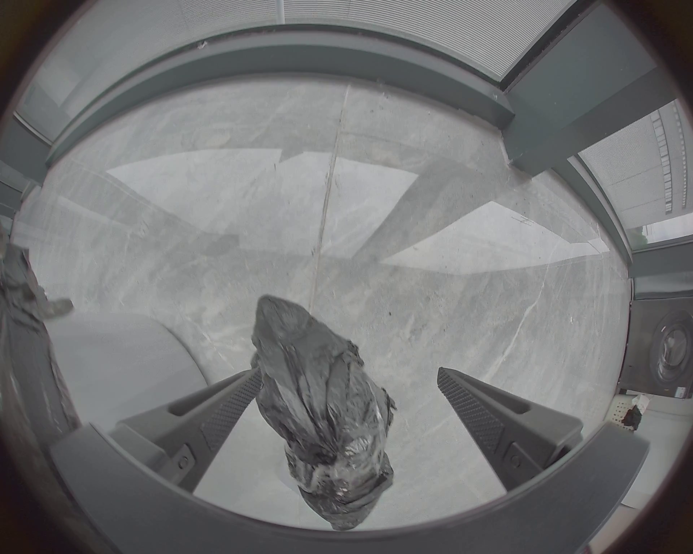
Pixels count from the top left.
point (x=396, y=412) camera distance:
18 centimeters
